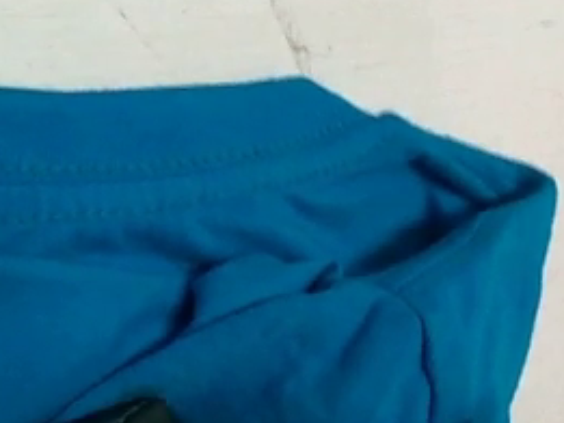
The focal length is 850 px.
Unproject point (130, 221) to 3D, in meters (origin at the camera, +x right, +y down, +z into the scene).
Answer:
(-0.025, 0.002, 0.154)

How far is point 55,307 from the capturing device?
0.464 ft

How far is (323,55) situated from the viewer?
19.2 cm

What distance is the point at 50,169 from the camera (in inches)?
5.76

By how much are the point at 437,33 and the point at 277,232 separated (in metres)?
0.08

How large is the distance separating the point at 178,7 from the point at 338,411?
3.26 inches

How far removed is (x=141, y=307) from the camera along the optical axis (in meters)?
0.15

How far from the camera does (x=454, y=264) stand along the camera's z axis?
0.652 ft

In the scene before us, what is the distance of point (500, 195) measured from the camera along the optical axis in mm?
219

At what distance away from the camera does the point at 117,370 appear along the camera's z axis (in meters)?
0.15

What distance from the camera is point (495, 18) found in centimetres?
23.5

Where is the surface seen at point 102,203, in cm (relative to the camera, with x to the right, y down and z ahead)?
(-2.9, -0.1, 15.1)

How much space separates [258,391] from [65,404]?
0.118 ft

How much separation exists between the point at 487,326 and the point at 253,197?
0.07 m

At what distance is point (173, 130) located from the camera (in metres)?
0.16

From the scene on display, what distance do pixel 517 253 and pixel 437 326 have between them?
1.67 inches

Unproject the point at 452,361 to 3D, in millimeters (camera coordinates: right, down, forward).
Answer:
(39, 35, 191)
